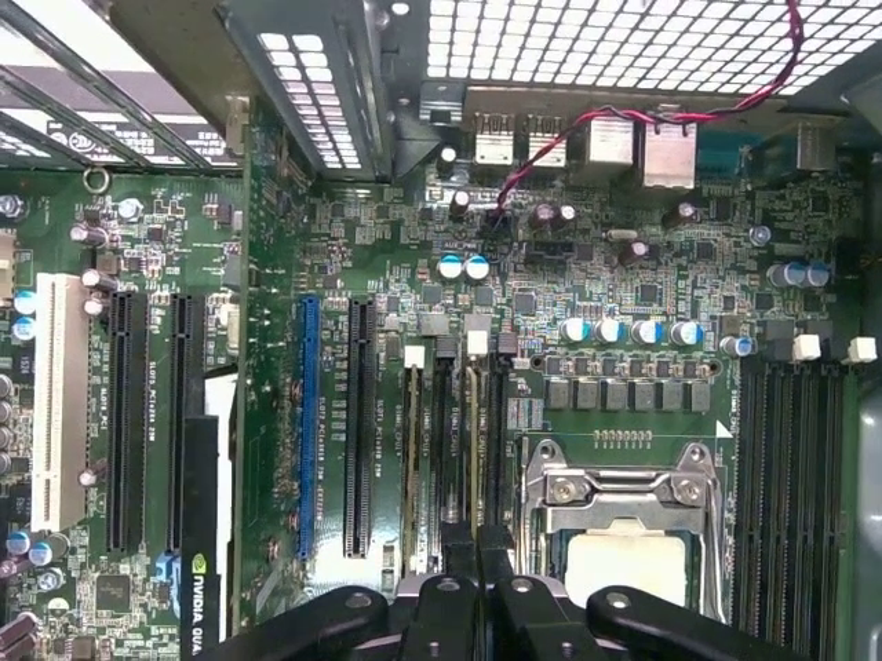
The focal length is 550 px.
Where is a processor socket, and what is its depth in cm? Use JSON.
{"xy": [627, 539], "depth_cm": 19.3}
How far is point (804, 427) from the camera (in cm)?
19.9
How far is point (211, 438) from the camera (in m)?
0.126
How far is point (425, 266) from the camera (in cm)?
19.7
